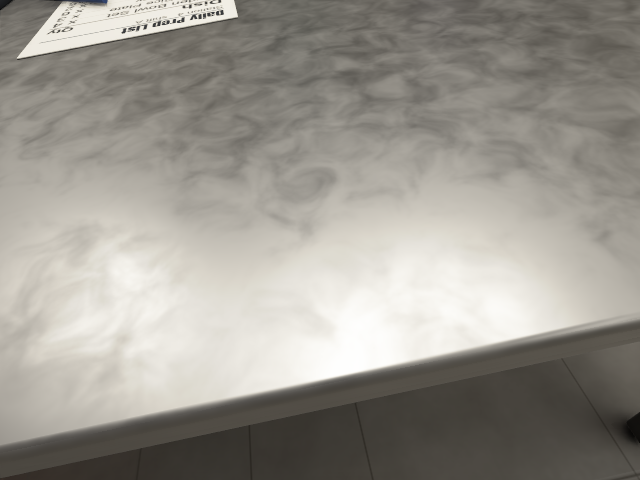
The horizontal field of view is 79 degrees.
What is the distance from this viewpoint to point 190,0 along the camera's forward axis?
35.65 inches

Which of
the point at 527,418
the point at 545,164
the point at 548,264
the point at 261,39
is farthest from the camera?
the point at 527,418

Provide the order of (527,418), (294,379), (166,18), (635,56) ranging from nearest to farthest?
1. (294,379)
2. (635,56)
3. (166,18)
4. (527,418)

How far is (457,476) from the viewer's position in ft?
3.085

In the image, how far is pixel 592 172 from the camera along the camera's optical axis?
376 mm

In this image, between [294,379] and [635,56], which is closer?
[294,379]

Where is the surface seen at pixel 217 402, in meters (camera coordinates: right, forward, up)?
(-0.069, 0.262, -0.110)

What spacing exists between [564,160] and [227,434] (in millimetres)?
1035

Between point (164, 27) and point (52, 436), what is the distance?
0.789m

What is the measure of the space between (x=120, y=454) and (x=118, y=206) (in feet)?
3.105

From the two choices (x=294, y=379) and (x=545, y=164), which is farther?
(x=545, y=164)

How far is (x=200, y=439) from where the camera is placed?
3.477 feet

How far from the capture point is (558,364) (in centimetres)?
109.6

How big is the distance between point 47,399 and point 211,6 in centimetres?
85.6

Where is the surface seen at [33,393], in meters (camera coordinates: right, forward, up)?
(-0.206, 0.280, -0.110)

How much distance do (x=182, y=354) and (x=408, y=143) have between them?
1.043 ft

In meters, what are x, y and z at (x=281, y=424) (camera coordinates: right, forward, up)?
(-0.105, 1.064, -0.505)

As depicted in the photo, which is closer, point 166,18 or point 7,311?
point 7,311

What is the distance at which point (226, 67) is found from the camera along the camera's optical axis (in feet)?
2.081

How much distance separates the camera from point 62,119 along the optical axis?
569mm

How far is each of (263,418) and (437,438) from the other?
0.890m

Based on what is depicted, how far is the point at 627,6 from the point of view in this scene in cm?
63.3

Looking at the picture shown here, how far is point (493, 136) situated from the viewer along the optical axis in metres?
0.431
